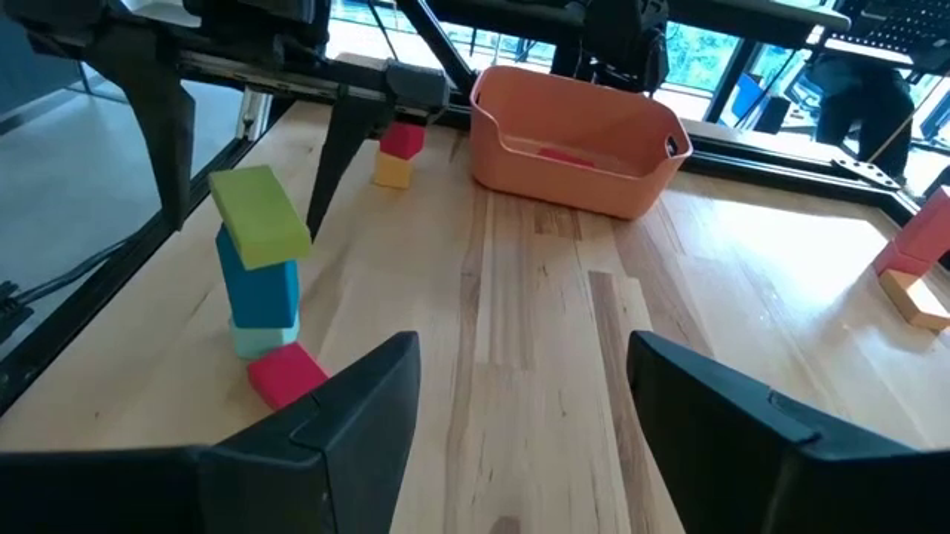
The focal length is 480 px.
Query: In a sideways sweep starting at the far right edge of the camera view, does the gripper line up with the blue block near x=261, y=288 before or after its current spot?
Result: after
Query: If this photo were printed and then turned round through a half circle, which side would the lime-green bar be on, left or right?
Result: right
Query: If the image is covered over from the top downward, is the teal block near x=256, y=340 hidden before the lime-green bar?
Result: no
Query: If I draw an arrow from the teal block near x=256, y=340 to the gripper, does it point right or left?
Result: right
